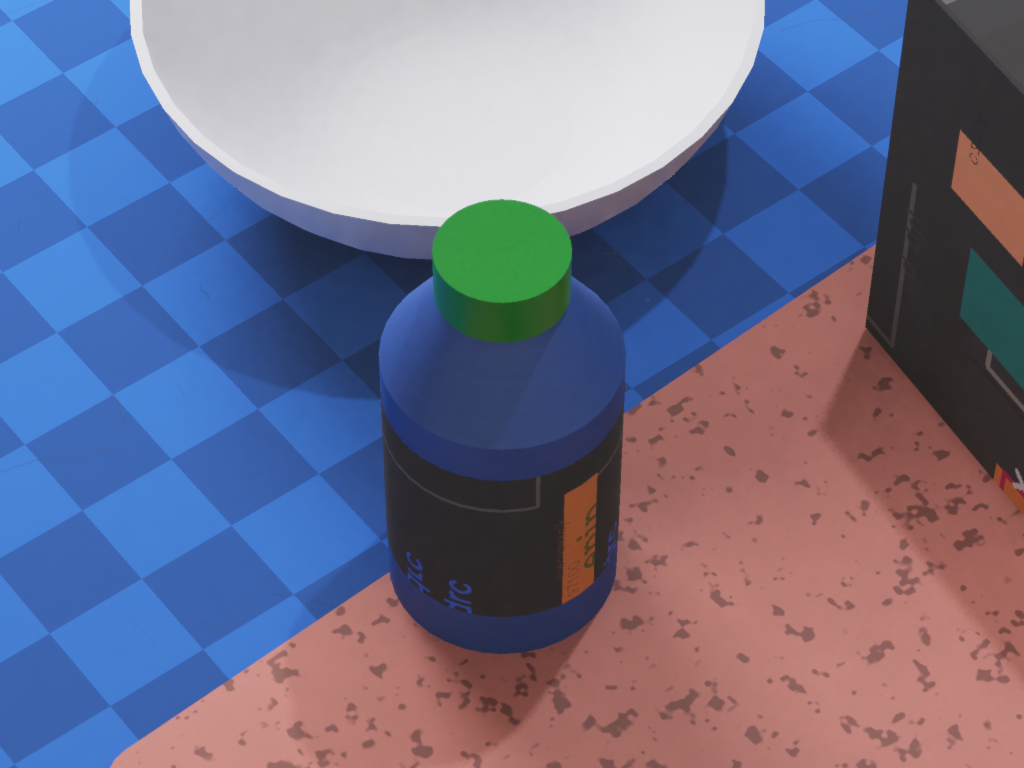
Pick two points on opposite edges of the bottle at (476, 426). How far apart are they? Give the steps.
Real span ≈ 5.4 cm
Edge pixels: (382, 426), (622, 426)
Span in pixels = 622 − 382 = 240 px
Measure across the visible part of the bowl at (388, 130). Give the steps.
Real span ≈ 13.3 cm
Edge pixels: (178, 130), (714, 130)
Span in pixels = 714 − 178 = 536 px
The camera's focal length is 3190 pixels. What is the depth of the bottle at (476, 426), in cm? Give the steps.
Depth = focal length × real span ÷ span in pixels = 3190 × 5.4 ÷ 240 = 71.8 cm
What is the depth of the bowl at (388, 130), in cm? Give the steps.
Depth = focal length × real span ÷ span in pixels = 3190 × 13.3 ÷ 536 = 79.2 cm
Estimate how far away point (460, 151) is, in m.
0.853
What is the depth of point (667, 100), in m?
0.848
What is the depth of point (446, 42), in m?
0.879
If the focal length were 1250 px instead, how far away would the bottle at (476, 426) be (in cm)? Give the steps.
Depth = focal length × real span ÷ span in pixels = 1250 × 5.4 ÷ 240 = 28.1 cm
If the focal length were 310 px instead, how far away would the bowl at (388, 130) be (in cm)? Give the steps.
Depth = focal length × real span ÷ span in pixels = 310 × 13.3 ÷ 536 = 7.7 cm
